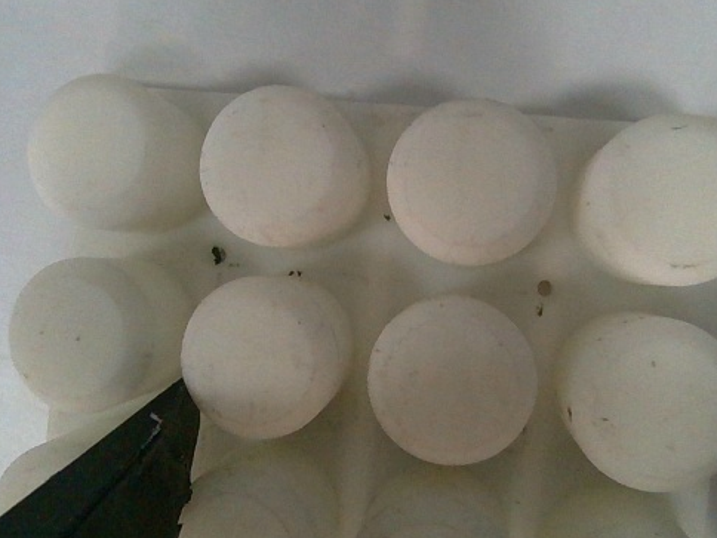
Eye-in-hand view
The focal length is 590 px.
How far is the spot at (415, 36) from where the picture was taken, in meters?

0.113 meters

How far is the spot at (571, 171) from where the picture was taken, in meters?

0.100 meters

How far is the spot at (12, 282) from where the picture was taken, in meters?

0.126 meters

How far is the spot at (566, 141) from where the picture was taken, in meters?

0.101 meters

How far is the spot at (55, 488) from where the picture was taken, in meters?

0.074 meters

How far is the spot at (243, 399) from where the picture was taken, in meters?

0.090 meters

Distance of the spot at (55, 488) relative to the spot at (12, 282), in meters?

0.068 meters

